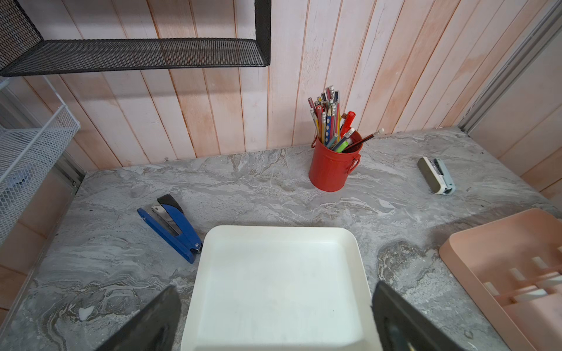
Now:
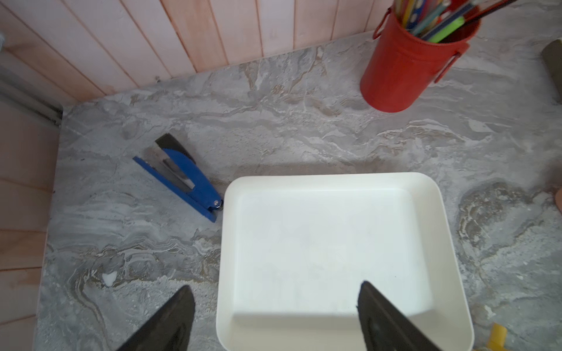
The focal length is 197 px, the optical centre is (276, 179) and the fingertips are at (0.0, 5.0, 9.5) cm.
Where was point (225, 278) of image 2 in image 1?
[194, 312]
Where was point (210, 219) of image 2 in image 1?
[188, 261]
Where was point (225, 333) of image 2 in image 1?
out of view
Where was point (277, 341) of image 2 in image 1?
out of view
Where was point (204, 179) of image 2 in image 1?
[190, 227]
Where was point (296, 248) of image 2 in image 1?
[256, 286]
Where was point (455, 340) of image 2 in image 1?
out of view
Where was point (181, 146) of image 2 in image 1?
[176, 203]
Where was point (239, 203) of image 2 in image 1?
[215, 245]
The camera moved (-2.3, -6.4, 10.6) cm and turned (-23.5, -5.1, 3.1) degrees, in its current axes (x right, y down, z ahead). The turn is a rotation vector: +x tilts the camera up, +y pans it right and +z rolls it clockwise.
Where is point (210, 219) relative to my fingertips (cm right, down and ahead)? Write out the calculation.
Same point in image 1: (188, 261)
Lens distortion: small, but non-square pixels can throw off triangulation
Estimated depth ≈ 26.1 cm
Right of the camera ≈ -8.8 cm
Down from the camera ≈ 5.0 cm
Offset = (right, down, depth) − fingertips = (-8.8, 5.0, 26.1) − (0.0, 5.0, 9.5) = (-8.8, 0.0, 16.6) cm
Would the fingertips close on that exact spot? no
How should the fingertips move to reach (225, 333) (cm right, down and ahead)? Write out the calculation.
Same point in image 1: out of view, so can't triangulate
Estimated depth ≈ 22.7 cm
Right of the camera ≈ -5.8 cm
Down from the camera ≈ 16.6 cm
Offset = (right, down, depth) − fingertips = (-5.8, 16.6, 22.7) − (0.0, 5.0, 9.5) = (-5.8, 11.6, 13.2) cm
Would the fingertips close on that exact spot? no
